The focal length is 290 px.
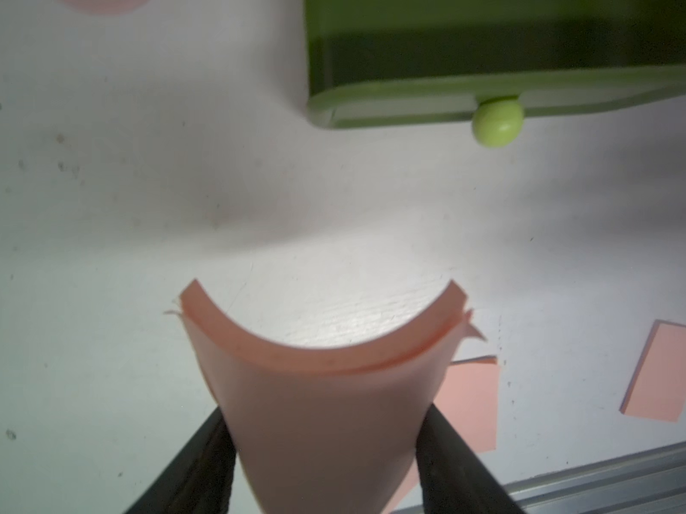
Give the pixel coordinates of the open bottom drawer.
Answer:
(395, 100)

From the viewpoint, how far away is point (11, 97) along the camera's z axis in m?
0.156

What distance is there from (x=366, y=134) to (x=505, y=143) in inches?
3.06

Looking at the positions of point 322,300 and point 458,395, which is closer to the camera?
point 322,300

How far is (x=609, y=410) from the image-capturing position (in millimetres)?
247

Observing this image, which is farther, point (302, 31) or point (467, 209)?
point (467, 209)

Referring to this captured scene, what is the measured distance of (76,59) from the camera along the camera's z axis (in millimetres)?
156

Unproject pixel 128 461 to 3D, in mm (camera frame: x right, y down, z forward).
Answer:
(-158, 141, 208)

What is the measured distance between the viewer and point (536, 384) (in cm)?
23.3

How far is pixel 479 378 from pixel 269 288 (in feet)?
0.563

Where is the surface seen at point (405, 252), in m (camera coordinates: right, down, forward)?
(0.043, -0.003, 0.200)

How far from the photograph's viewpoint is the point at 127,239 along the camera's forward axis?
178 millimetres

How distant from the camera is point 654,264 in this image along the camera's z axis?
0.733ft

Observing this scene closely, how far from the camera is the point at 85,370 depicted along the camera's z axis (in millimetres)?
192

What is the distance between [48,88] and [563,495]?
470mm

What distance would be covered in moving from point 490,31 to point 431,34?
0.120 feet

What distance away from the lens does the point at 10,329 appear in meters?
0.181

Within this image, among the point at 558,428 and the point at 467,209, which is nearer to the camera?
the point at 467,209
